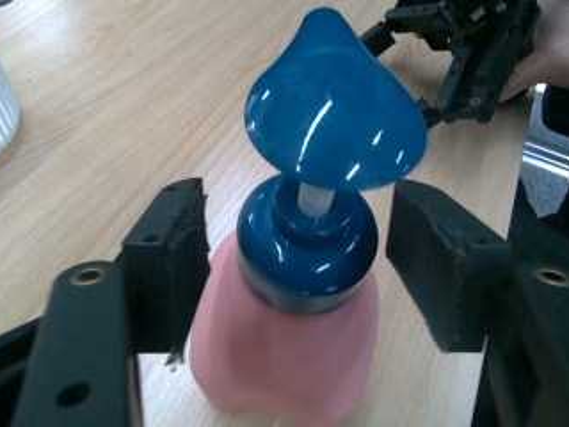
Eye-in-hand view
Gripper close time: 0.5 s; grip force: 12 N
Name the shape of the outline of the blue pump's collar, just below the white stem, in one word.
Round
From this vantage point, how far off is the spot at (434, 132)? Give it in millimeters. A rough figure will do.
317
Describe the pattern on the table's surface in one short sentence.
The table has a light wood-grain pattern with fine streaks.
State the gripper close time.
0.5 s
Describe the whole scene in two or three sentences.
A pink bottle with a glossy blue pump top stands on a light wooden table between two black gripper fingers. Behind it, a hand is next to another black mechanical device near the table's edge. Part of a white object is visible at the left edge.
